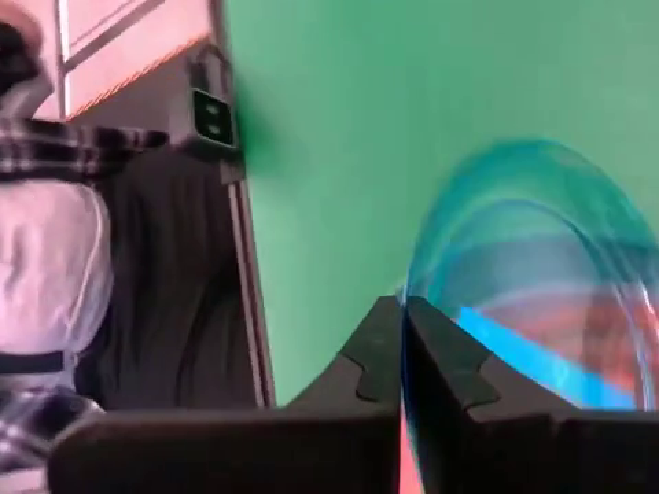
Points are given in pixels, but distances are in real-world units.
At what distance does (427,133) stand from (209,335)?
0.385 m

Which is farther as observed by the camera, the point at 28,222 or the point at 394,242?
the point at 28,222

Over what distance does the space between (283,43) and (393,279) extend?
0.211m

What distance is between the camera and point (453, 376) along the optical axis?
0.067m

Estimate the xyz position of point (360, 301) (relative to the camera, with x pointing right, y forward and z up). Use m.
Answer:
(0.021, 0.301, -0.036)

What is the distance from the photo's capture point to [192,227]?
0.604 m

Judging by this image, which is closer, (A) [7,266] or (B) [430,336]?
(B) [430,336]

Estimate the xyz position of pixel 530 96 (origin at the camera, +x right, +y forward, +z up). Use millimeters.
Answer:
(117, 253, 88)

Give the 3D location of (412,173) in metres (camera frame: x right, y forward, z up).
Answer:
(0.054, 0.289, 0.048)

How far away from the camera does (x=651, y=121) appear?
219 millimetres

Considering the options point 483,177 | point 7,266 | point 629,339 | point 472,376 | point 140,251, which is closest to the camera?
point 472,376

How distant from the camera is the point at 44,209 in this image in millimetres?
574

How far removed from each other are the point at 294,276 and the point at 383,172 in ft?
0.329

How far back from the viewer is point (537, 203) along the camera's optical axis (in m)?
0.243

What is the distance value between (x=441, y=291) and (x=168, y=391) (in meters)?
0.419

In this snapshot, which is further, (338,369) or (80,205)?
(80,205)

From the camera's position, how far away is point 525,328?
239 mm

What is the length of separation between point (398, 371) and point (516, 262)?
20.1 centimetres

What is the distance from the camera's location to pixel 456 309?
0.260 m

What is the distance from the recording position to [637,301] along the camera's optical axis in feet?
0.698

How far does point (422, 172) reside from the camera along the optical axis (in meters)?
0.285

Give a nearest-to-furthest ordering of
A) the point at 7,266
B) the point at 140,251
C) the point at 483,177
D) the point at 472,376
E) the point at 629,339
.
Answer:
the point at 472,376 → the point at 629,339 → the point at 483,177 → the point at 7,266 → the point at 140,251

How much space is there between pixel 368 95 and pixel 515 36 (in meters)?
0.101
